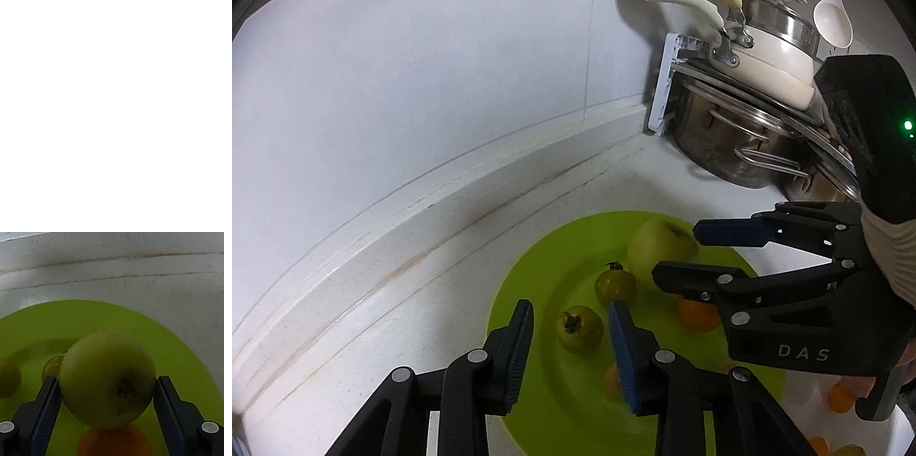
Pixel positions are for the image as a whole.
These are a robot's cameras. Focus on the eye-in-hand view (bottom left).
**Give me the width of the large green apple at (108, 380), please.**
I'd estimate 4.6 cm.

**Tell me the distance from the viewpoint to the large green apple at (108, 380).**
Somewhere near 9.8 cm.

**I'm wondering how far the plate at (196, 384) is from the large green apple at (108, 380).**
Roughly 7.8 cm in a straight line.

